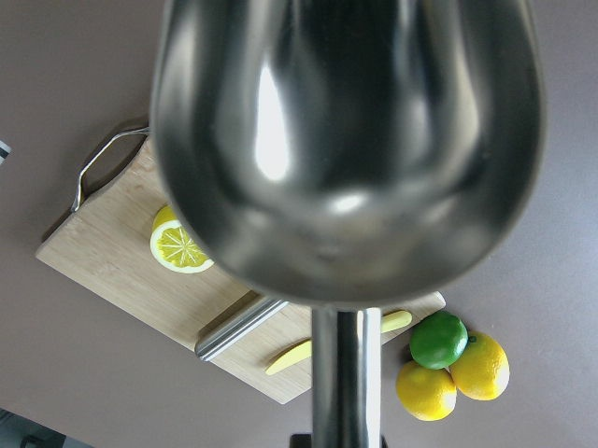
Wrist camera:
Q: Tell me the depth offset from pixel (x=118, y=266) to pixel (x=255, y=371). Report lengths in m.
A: 0.094
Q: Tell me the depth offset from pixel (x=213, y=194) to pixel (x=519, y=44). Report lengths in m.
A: 0.027
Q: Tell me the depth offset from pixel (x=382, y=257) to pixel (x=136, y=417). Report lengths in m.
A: 0.445
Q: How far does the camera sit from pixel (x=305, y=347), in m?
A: 0.468
